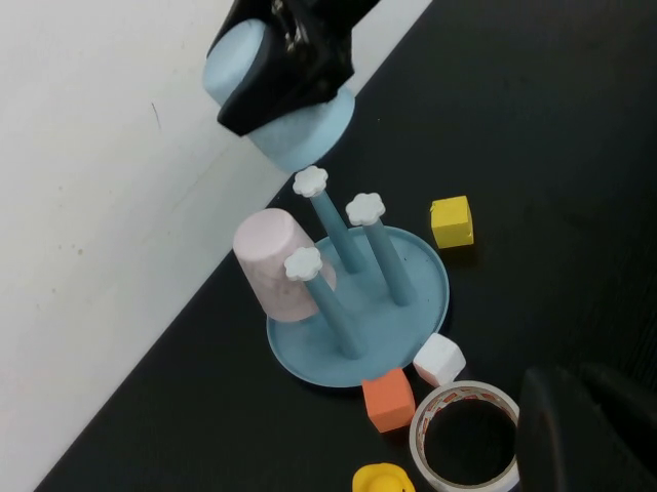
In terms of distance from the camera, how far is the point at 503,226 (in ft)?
2.119

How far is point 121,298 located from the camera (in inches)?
25.97

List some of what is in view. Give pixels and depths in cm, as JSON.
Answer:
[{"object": "stand", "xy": [421, 269], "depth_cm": 65.1}, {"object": "cup", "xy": [309, 127], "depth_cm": 42.2}]

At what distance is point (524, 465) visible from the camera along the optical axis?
4.38 inches

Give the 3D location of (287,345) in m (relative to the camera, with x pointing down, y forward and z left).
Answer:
(0.097, 0.638, 0.044)

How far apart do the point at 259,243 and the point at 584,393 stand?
450 mm

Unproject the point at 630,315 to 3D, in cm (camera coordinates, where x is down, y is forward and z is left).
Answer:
(5.4, 53.5, -25.4)

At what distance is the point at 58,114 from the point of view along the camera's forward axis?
1.820ft

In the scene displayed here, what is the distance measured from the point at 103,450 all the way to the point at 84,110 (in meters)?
0.331

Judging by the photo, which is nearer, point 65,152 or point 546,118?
point 65,152

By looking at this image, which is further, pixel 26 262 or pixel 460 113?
pixel 460 113

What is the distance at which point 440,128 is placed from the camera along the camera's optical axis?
785 mm

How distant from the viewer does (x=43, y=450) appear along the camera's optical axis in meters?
0.624

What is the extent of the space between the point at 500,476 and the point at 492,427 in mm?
43

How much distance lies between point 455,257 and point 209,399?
0.938ft

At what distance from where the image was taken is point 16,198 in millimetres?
544

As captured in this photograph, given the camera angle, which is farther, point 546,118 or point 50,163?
point 546,118

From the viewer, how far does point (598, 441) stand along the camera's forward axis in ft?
0.283
